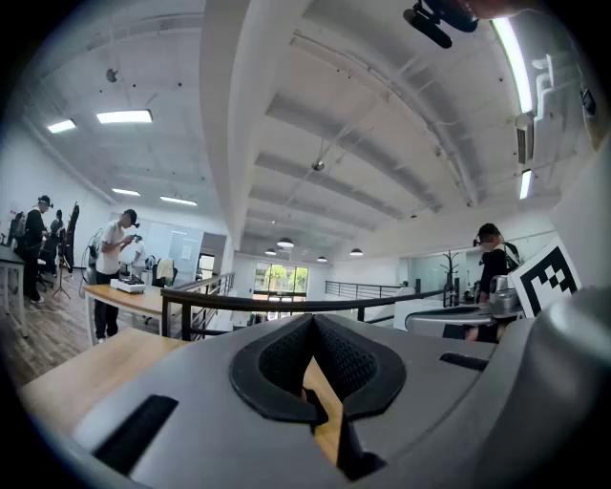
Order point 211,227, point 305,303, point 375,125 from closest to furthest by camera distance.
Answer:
1. point 305,303
2. point 375,125
3. point 211,227

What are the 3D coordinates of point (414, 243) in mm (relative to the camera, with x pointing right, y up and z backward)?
(4048, 9, -4914)

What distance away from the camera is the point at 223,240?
480.9cm

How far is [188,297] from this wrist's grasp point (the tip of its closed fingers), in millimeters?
991

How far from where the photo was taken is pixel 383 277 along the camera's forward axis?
5.863 metres

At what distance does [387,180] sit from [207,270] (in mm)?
6243

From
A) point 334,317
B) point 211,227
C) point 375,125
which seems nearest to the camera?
point 334,317

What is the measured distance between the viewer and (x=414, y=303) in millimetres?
1031

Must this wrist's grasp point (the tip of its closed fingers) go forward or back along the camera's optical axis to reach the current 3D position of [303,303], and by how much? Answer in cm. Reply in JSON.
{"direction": "forward", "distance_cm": 92.5}

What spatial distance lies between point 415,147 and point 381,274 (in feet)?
16.641

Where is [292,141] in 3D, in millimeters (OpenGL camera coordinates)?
(-372, 2132, -2663)

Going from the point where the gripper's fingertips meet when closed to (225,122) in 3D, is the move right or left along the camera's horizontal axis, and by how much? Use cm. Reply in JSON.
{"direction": "left", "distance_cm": 61.0}

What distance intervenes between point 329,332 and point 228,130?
1.375 meters

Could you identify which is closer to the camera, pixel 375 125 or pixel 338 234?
pixel 375 125

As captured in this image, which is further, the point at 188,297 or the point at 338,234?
the point at 338,234

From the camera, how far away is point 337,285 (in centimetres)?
676.5

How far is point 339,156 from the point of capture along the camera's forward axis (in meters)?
2.887

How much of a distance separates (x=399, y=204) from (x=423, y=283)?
333.0 centimetres

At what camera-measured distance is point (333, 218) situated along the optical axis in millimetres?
5376

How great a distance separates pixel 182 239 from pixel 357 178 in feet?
19.285

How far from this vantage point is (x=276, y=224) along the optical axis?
617.5 cm

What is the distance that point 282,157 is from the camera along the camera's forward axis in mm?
3136

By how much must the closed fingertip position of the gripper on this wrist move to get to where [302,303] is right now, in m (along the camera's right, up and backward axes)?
(-0.069, -0.395, -0.923)

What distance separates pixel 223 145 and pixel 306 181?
3.074 m

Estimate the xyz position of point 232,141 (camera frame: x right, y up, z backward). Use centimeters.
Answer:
(-71.4, 93.2, -107.4)

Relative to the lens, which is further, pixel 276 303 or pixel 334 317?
pixel 276 303

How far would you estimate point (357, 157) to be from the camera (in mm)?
2620
